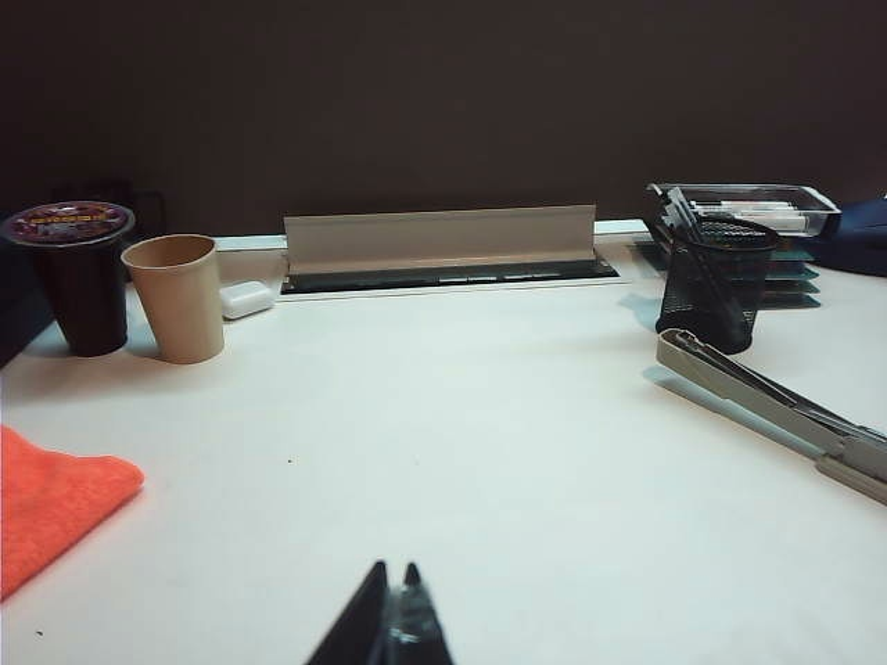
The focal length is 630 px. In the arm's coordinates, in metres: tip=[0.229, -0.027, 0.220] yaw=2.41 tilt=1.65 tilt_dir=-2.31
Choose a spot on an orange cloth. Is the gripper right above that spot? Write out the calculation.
Orange cloth: pixel (49, 500)
Where the gripper would land: below the image
Offset right in the image ≈ -0.231 m
Offset up in the image ≈ 0.220 m
Image right, in the arm's axes = (cos(yaw), sin(yaw)) = (cos(2.41), sin(2.41)) = (-0.744, 0.668)
Image up, in the arm's axes = (-sin(yaw), cos(yaw)) = (-0.668, -0.744)
Move = offset right × image right + offset up × image up = -0.231 × (-0.744, 0.668) + 0.220 × (-0.668, -0.744) = (0.025, -0.318) m
Target = tip + move = (0.229, -0.027) + (0.025, -0.318) = (0.254, -0.345) m
Length of the move = √(0.025² + (-0.318)²) = 0.319 m
Lined up (within 0.02 m)? 0.319 ≥ 0.02, so no
